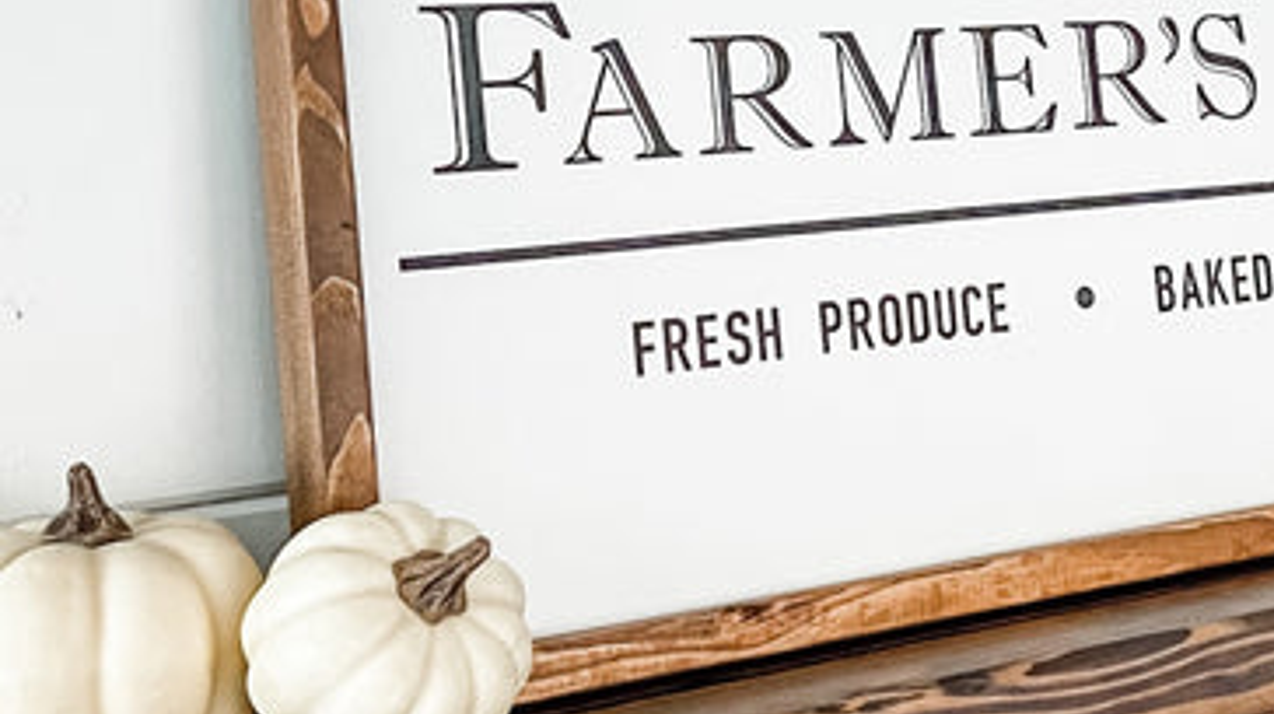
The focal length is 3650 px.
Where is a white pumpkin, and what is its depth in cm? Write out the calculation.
Position in the image: (386, 642)
Endpoints: (257, 708), (516, 575)
Size in the image = √((516 - 257)² + (708 - 575)²) = 291 px
Physical size ≈ 10.5 cm
Distance = focal length × physical size / size in the image = 3650 × 10.5 / 291 = 131.7 cm
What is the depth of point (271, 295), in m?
1.444
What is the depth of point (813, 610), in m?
1.489
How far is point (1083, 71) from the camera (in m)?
1.605
